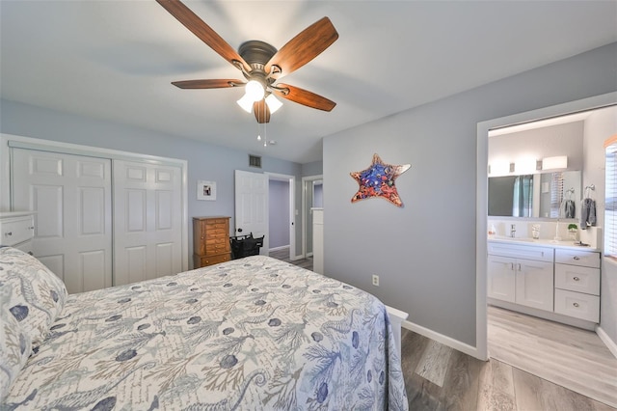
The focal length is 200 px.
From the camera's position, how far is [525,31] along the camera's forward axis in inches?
47.0

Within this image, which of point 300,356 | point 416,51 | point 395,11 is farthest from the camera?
point 416,51

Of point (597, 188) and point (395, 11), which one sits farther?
point (597, 188)

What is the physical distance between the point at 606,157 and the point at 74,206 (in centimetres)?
550

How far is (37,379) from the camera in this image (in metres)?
0.64

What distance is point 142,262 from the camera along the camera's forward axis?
266 cm

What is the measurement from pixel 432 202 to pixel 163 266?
3434 mm

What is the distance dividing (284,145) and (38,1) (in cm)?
253

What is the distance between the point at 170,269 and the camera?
287cm

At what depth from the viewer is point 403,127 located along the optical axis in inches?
86.2

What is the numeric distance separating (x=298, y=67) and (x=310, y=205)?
3.82 meters

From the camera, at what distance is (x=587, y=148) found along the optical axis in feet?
7.45

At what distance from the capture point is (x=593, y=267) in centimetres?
202

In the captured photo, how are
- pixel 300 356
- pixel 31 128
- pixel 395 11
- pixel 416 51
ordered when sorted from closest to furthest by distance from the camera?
pixel 300 356, pixel 395 11, pixel 416 51, pixel 31 128

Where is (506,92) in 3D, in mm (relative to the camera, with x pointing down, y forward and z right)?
(-904, 1627, 1582)

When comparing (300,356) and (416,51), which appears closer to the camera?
(300,356)

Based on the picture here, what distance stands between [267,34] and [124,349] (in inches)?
66.8

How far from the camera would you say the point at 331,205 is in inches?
114

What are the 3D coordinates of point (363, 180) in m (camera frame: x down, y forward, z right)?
(-0.30, 2.51, 0.68)

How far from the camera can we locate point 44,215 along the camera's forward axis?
2.12m

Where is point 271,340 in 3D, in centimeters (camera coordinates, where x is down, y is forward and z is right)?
(57, 87, -16)

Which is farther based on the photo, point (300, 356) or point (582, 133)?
point (582, 133)

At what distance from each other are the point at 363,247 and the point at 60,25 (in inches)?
116
